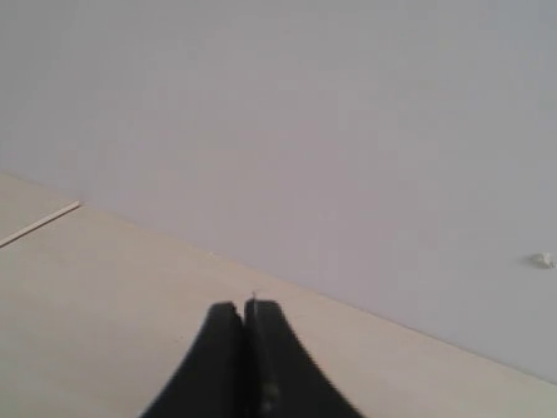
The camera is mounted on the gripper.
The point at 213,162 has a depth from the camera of 69.5cm.
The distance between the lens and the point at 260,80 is 64.4cm.
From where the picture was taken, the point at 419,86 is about 60.5cm away.
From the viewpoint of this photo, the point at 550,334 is 67.2cm away.
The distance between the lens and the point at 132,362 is 51.2cm.
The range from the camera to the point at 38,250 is 63.5cm.
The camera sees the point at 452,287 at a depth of 68.0cm.
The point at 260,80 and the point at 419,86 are 16.1cm apart.
